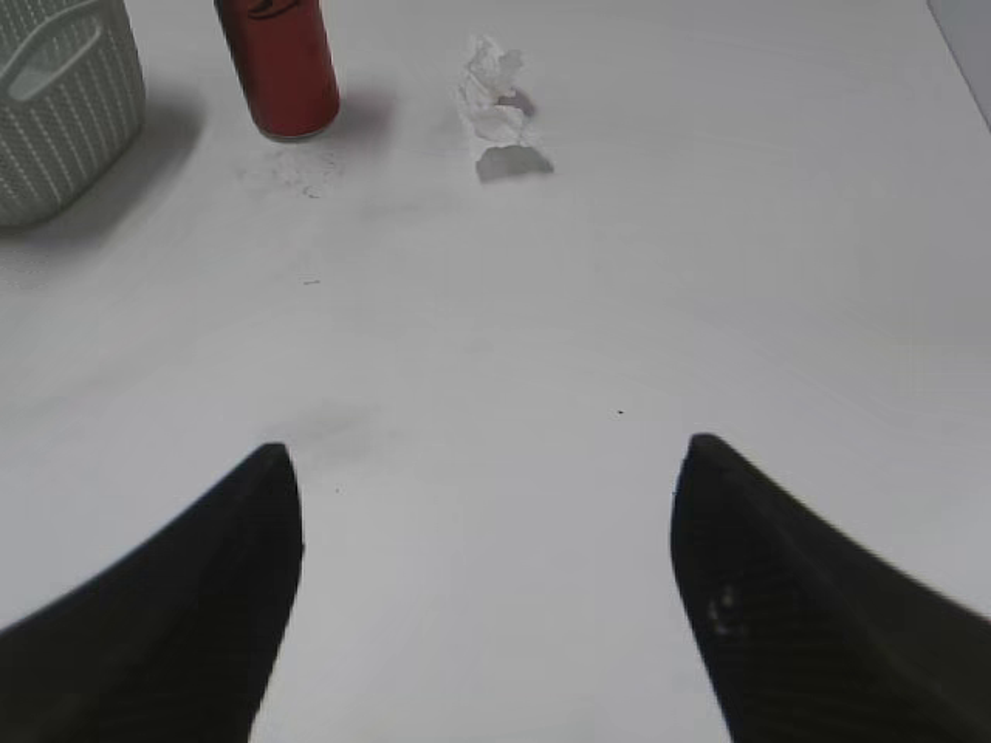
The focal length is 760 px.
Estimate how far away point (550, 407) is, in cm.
33.0
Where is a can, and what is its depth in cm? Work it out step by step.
Location: (279, 62)
Edge pixels: (239, 74), (329, 54)
Size in the image = sqrt((329 - 239)^2 + (74 - 54)^2) = 92 px
Real size ≈ 4.9 cm
Depth = focal length * real size / size in the image = 760 * 4.9 / 92 = 40.5 cm
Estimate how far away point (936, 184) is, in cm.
39.4
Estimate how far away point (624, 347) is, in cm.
34.6
